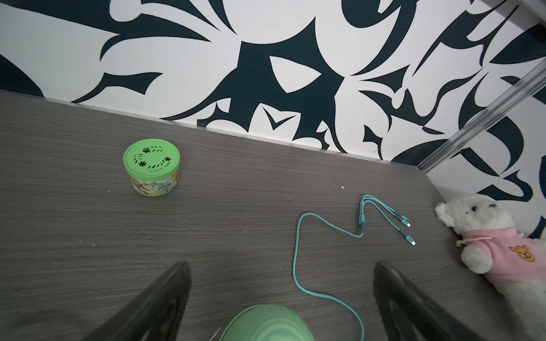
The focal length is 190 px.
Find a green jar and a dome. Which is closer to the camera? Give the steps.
Green jar: at (151, 164), depth: about 26.5 cm
Dome: at (266, 325), depth: about 14.8 cm
Depths: 14.8 < 26.5
Closer: dome
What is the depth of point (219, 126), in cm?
45.9
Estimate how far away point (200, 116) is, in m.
0.43
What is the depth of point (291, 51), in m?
0.37
